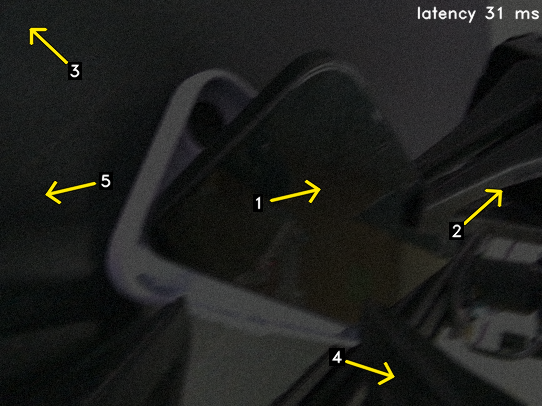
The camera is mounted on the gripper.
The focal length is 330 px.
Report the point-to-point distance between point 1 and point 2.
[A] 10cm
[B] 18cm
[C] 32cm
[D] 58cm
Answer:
A
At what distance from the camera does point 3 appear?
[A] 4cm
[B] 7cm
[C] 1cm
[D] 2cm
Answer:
B
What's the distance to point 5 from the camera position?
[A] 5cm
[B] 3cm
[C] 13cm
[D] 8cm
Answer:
D
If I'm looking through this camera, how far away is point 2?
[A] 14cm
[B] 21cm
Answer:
A
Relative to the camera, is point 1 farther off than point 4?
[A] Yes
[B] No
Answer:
A
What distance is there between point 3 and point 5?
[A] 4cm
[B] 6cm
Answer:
A
